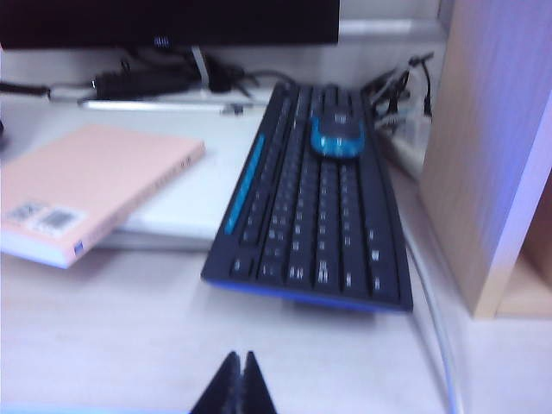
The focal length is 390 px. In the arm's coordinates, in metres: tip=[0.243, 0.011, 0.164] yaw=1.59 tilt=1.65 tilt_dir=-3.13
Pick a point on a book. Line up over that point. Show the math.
Book: pixel (73, 189)
Spot straight below the gripper: below the picture
Error right in the picture ≈ -0.182 m
Error up in the picture ≈ 0.247 m
Picture right, in the arm's axes = (cos(yaw), sin(yaw)) = (cos(1.59), sin(1.59)) = (-0.019, 1.000)
Picture up, in the arm's axes = (-sin(yaw), cos(yaw)) = (-1.000, -0.019)
Move = error right · picture right + error up · picture up = -0.182 · (-0.019, 1.000) + 0.247 · (-1.000, -0.019) = (-0.244, -0.187) m
Goal = tip + move = (0.243, 0.011) + (-0.244, -0.187) = (-0.001, -0.176) m
Distance to move = √((-0.244)² + (-0.187)²) = 0.307 m
Already lined up (within 0.02 m)? 0.307 ≥ 0.02, so no
